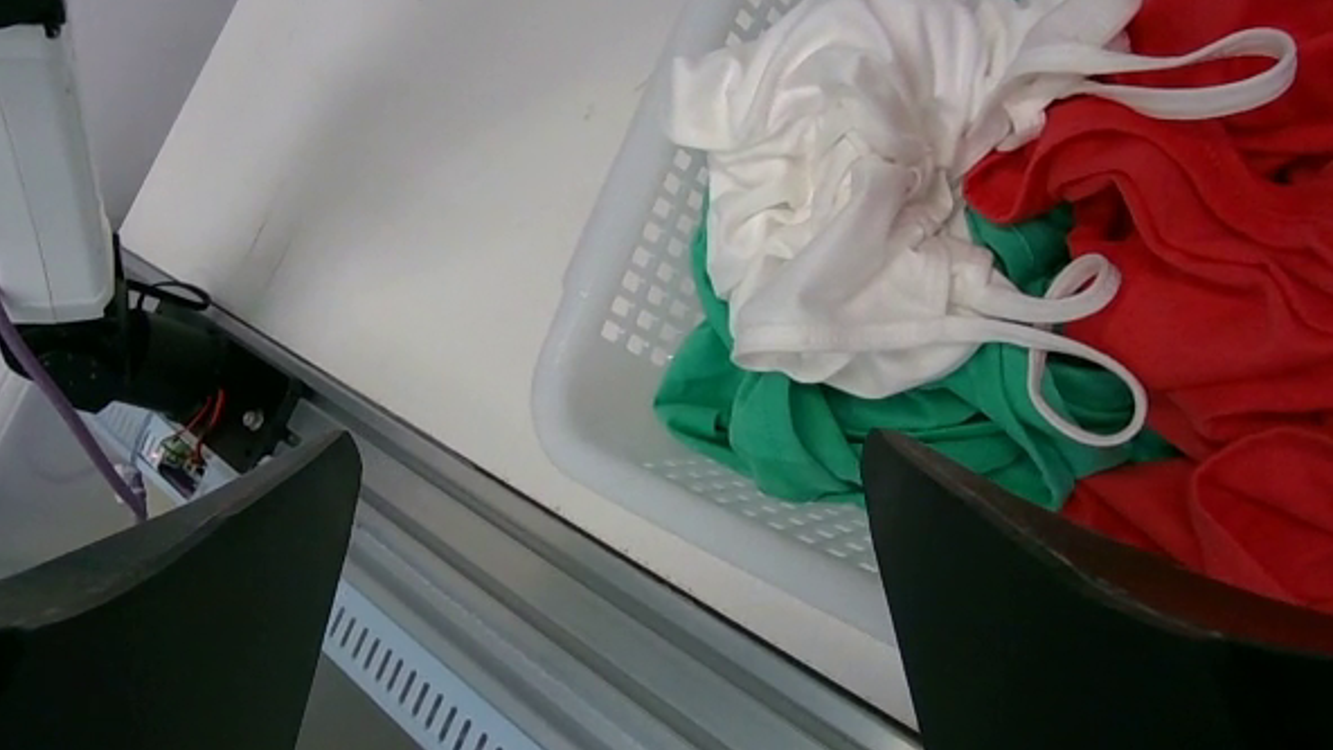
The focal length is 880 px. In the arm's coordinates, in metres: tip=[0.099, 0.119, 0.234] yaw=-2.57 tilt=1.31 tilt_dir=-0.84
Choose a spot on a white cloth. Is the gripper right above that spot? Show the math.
White cloth: pixel (841, 127)
Going straight down, the gripper lands at: (843, 550)
Offset right in the image ≈ 0.018 m
Offset up in the image ≈ 0.126 m
Image right, in the arm's axes = (cos(yaw), sin(yaw)) = (cos(-2.57), sin(-2.57)) = (-0.841, -0.541)
Image up, in the arm's axes = (-sin(yaw), cos(yaw)) = (0.541, -0.841)
Move = offset right × image right + offset up × image up = 0.018 × (-0.841, -0.541) + 0.126 × (0.541, -0.841) = (0.053, -0.116) m
New position = tip + move = (0.099, 0.119) + (0.053, -0.116) = (0.152, 0.003) m
Distance to move = √(0.053² + (-0.116)²) = 0.128 m
Lined up (within 0.02 m)? 0.128 ≥ 0.02, so no
